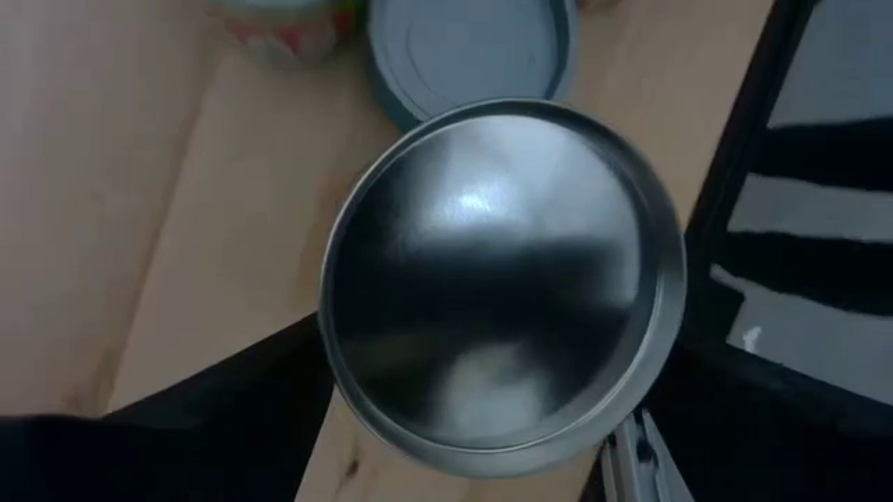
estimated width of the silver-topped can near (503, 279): 6.5 cm
